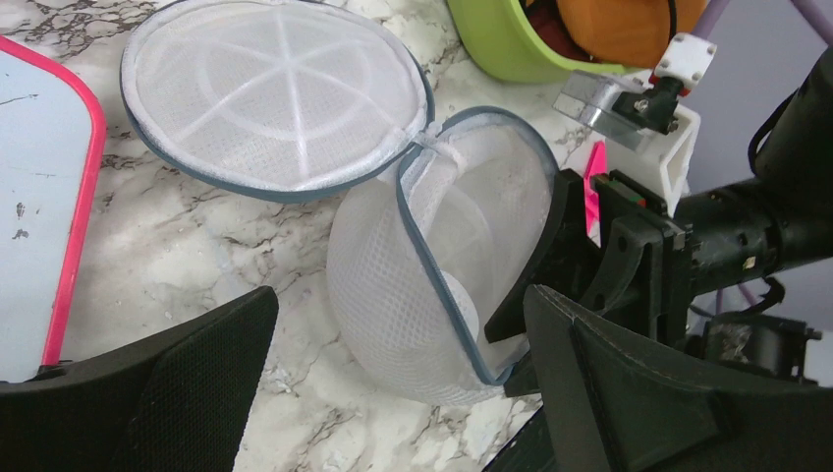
how far till the fingertips are even with the laundry bag near (x=392, y=294)
Tell me briefly. Approximately 0.034 m.
Tell me the sideways offset of the laundry bag near (x=392, y=294) relative to the end effector. Tell me briefly. I'd say 0.006 m to the left.
